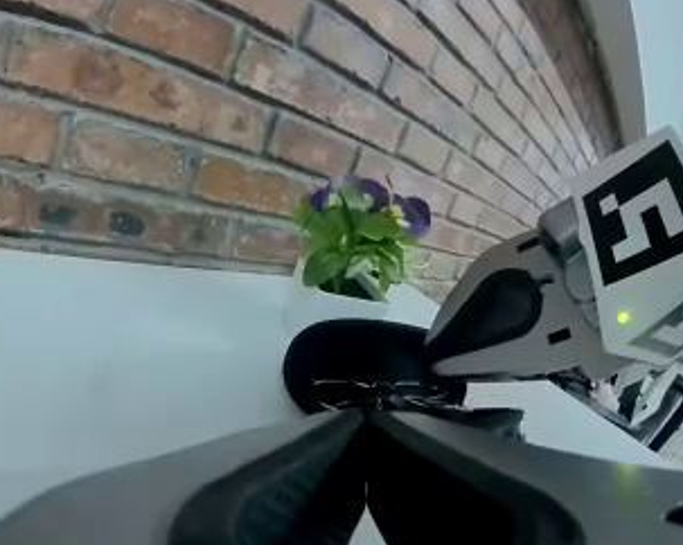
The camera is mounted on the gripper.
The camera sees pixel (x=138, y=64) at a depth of 228 millimeters.
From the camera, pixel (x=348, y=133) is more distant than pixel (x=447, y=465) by 307 millimeters.
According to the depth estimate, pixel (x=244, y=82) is 286 millimeters from the camera.
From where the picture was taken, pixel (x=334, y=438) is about 93 millimeters away.
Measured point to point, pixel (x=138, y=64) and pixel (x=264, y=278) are 255 millimeters apart.
